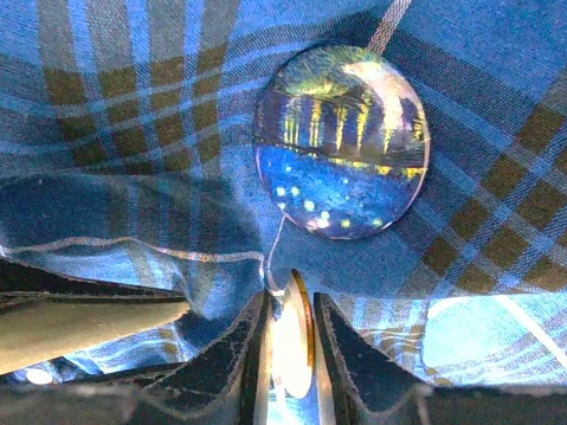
Does a band rising from the image's bottom edge touch the brooch before it touches the thin tan disc?
Answer:
no
Discarding the one that sits lower in the picture, which of the thin tan disc or the brooch is kept?
Answer:
the brooch
